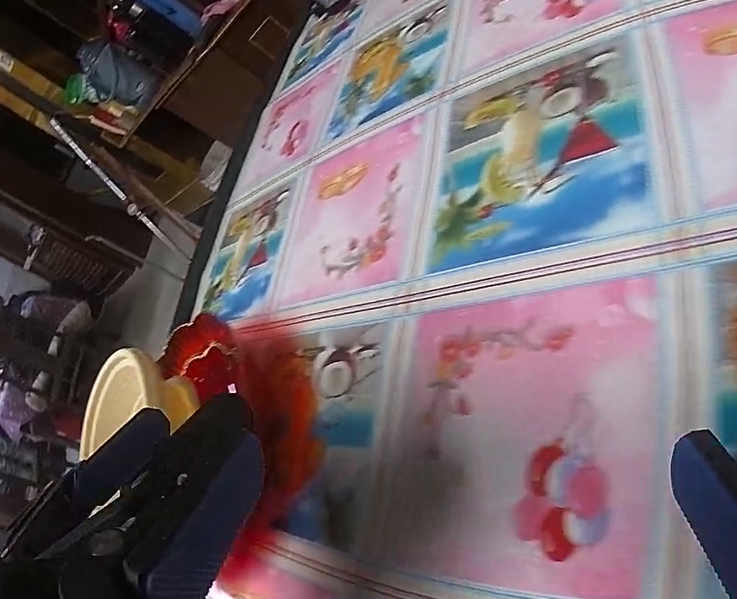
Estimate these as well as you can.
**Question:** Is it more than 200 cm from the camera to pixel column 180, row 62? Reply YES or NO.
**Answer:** NO

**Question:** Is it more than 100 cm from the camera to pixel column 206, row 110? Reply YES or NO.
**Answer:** YES

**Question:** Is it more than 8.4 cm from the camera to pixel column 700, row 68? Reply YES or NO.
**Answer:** YES

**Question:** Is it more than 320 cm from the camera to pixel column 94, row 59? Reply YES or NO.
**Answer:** NO

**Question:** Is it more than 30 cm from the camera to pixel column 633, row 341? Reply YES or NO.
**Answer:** NO

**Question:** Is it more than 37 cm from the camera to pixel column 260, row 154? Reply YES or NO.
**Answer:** YES

